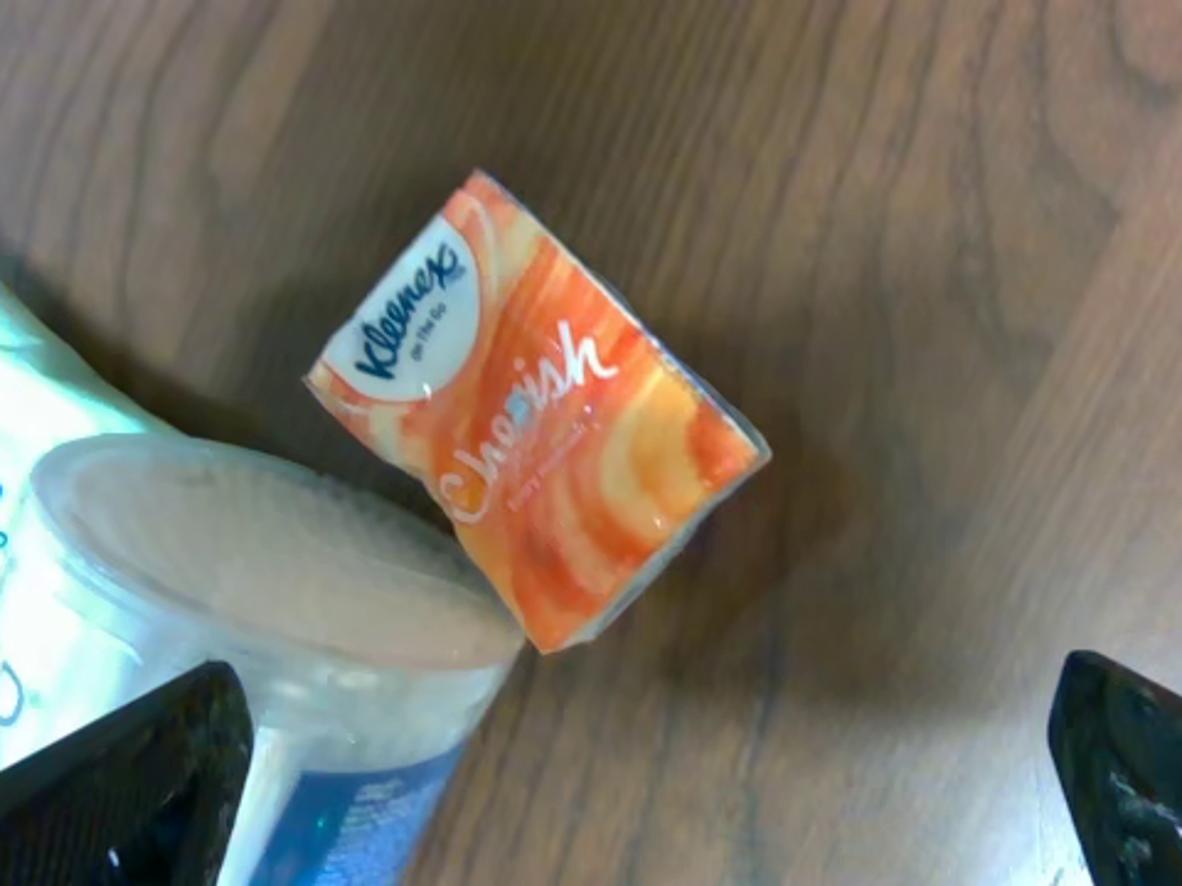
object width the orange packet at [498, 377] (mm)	48
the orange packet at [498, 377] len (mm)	72
